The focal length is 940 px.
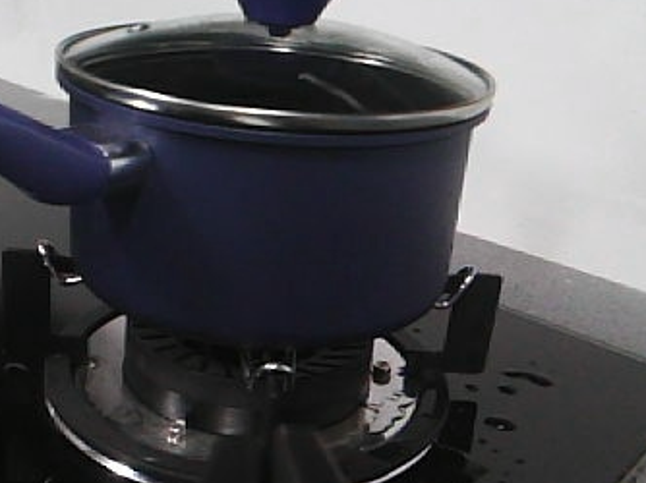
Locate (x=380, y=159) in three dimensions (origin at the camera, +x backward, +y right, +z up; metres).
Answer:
(-0.319, 0.019, 0.028)

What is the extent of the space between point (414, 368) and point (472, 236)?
0.751 ft

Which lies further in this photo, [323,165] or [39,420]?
[39,420]

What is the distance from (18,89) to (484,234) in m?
0.47

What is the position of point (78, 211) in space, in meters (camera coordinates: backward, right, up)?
(-0.353, -0.092, 0.011)

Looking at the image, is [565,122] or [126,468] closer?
[126,468]

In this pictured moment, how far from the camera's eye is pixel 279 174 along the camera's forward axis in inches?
12.23

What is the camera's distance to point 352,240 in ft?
1.08

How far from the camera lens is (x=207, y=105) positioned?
0.31m

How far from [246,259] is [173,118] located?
5.4 centimetres

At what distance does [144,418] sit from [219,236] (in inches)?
4.01

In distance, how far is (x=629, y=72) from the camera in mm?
563

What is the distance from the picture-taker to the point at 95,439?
370mm

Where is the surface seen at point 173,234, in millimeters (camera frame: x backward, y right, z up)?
(-325, -52, 2)

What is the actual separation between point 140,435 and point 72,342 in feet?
0.23

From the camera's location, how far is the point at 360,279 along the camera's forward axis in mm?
337

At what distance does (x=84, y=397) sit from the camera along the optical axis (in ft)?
1.29

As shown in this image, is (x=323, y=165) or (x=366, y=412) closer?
(x=323, y=165)

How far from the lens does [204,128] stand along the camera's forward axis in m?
0.30

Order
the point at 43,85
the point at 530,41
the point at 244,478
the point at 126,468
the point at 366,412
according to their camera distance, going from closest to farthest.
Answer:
the point at 244,478 → the point at 126,468 → the point at 366,412 → the point at 530,41 → the point at 43,85

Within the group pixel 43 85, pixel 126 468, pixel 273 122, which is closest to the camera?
pixel 273 122

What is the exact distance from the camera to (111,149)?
1.018 feet

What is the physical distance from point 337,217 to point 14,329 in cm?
17.2
